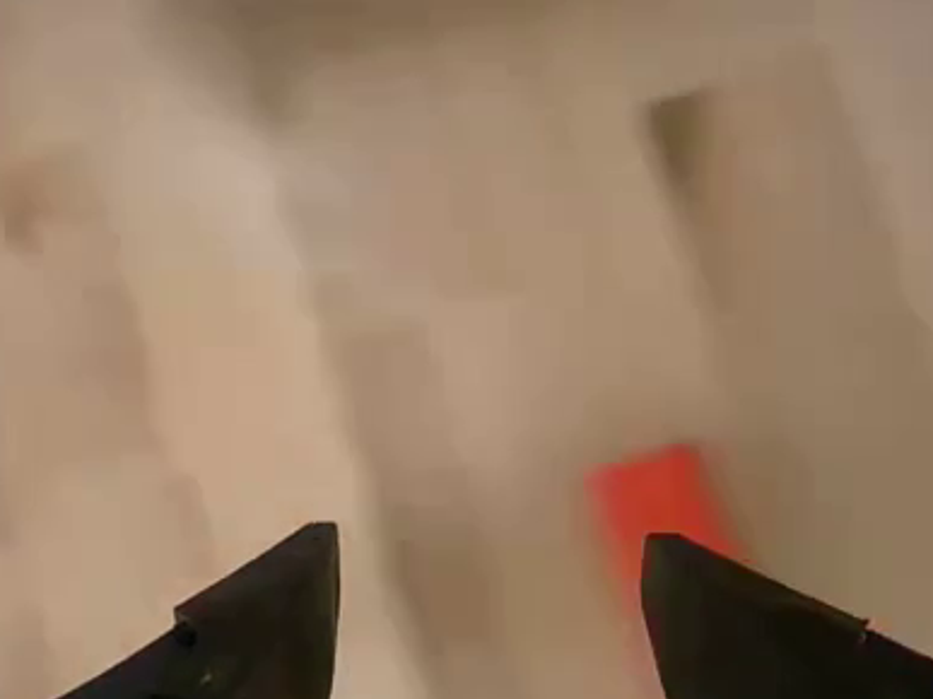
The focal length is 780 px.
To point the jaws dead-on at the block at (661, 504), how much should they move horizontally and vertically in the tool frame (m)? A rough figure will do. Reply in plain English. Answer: The in-plane displacement from the gripper axis to the block at (661, 504) amounts to 0.04 meters right and 0.02 meters down.
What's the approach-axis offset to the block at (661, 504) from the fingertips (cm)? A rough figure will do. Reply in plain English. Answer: Projected onto the approach axis, the distance from the fingertips to the block at (661, 504) comes to 7 centimeters.
